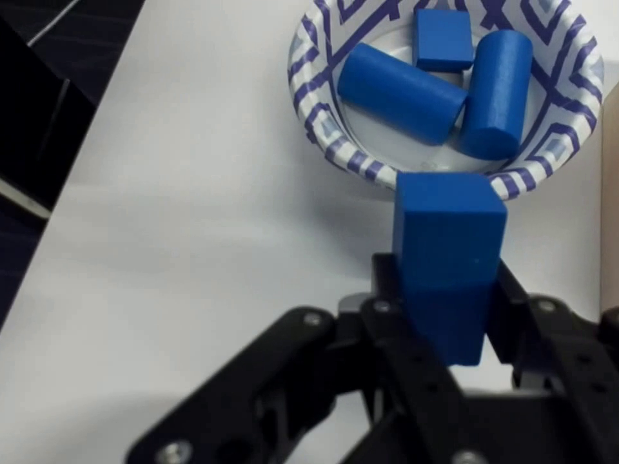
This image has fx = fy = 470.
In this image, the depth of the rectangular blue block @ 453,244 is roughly 13.9 centimetres.
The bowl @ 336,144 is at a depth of 21.2 centimetres.
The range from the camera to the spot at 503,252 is 22.9 centimetres.
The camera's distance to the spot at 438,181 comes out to 15.5 centimetres.
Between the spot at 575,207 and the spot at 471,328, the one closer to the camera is the spot at 471,328.
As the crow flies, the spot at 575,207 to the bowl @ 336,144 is 13.0 centimetres.
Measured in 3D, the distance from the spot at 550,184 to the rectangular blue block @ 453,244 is 13.4 centimetres.
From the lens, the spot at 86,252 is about 24.4 centimetres away.
